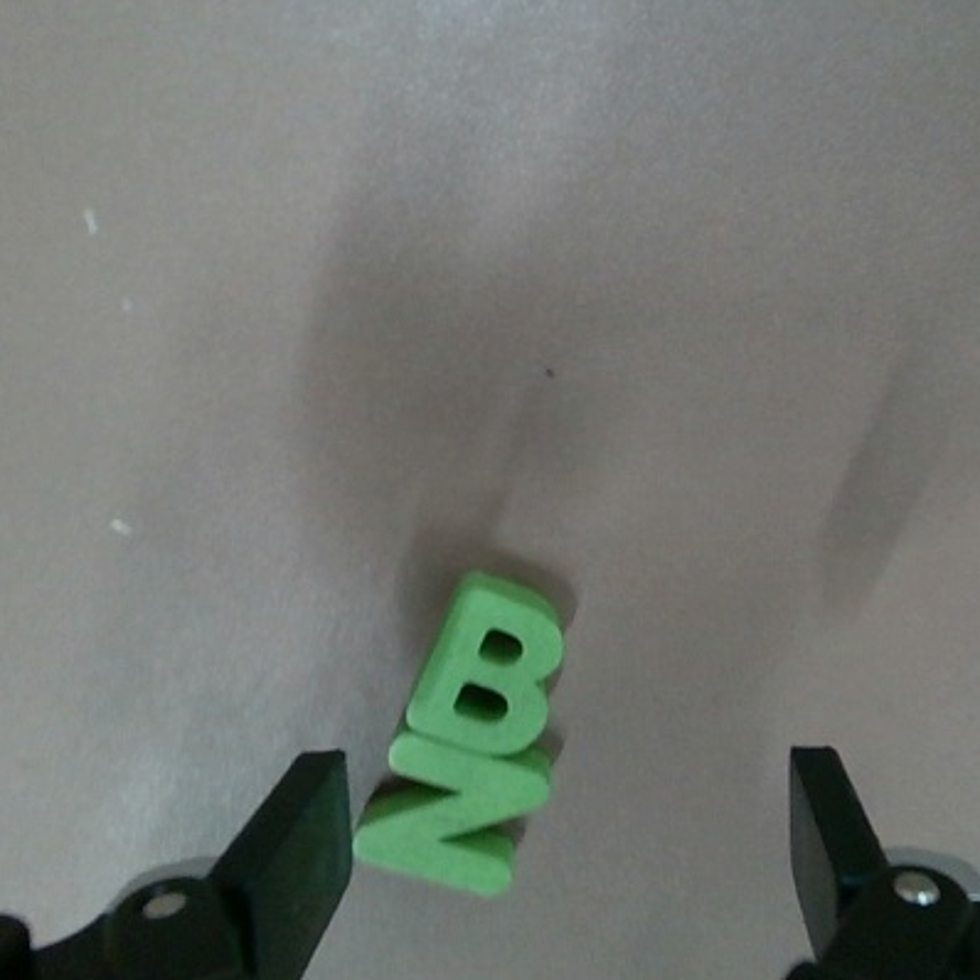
Q: What's the camera depth reading for the green letter at 441,838?
A) 183 mm
B) 396 mm
A: A) 183 mm
Q: Determine the left-right offset of the green letter at 441,838 from the fingertips.
A) 25 mm to the left
B) 25 mm to the right
A: A) 25 mm to the left
Q: Please tell me how far I should go up or down in the gripper frame to center on the green letter at 441,838.
A: 20 mm down
